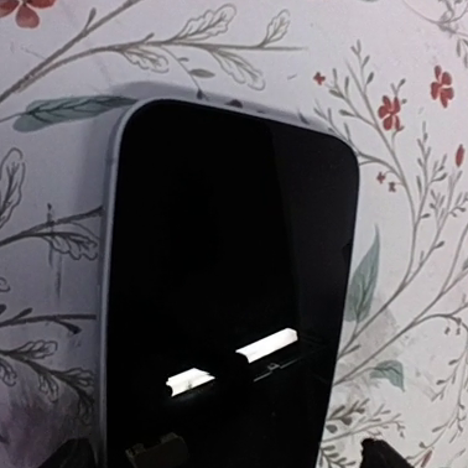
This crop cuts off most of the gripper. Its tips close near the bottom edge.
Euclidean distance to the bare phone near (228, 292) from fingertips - 4.2 centimeters.
